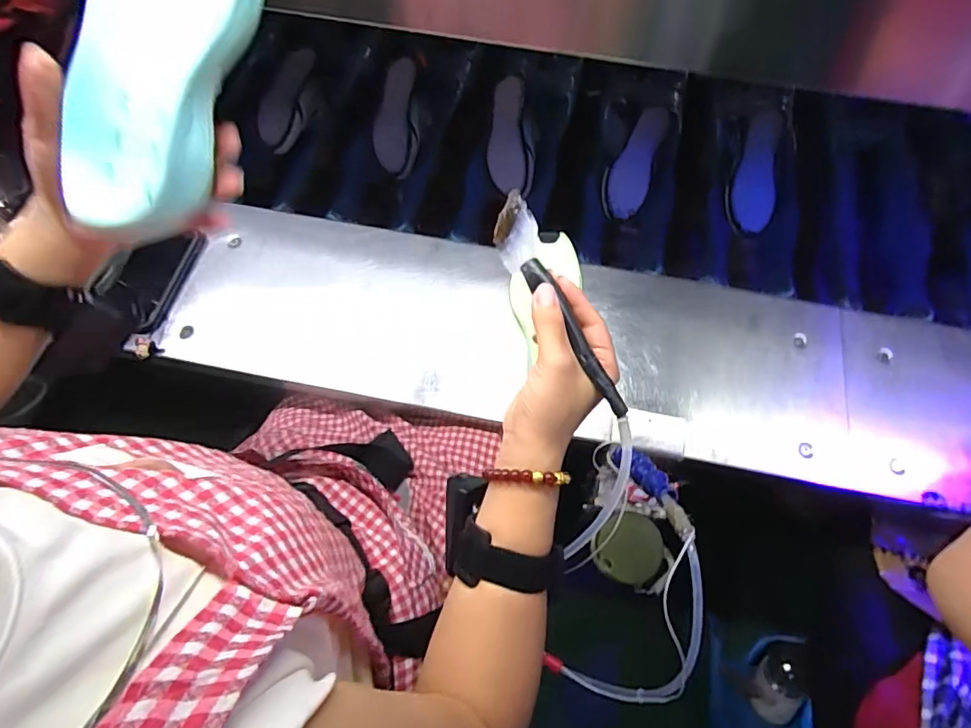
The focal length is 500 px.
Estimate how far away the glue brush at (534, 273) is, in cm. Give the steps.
Edge pixels: (494, 227), (627, 409)
True size across the view ≈ 15.5 cm
Apparent size = √((627 − 494)² + (409 − 227)²) = 225 px
Depth = focal length × true size ÷ apparent size = 500 × 15.5 ÷ 225 = 34.4 cm
